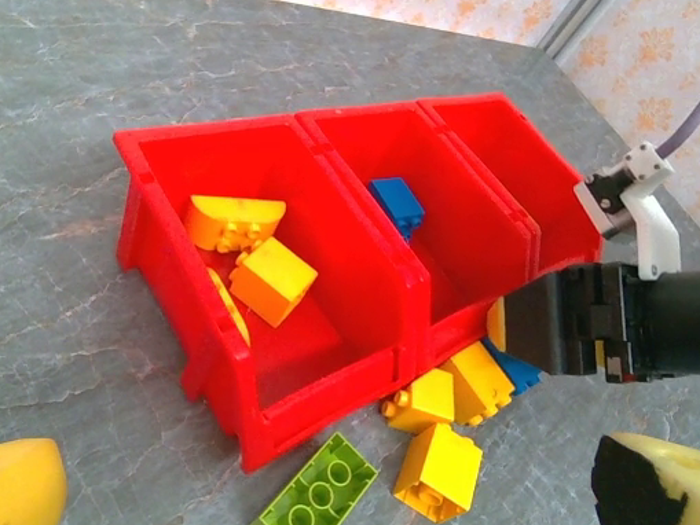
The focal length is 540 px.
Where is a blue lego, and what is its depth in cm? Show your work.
Location: (394, 194)
Endpoints: (381, 178), (417, 227)
Apparent size = sqrt((417 - 381)**2 + (227 - 178)**2) = 61 px
Real size ~ 4.6 cm
Depth = focal length * real size / apparent size = 540 * 4.6 / 61 = 40.7 cm
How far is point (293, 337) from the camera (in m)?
0.342
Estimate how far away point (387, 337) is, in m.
0.315
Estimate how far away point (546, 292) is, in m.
0.305
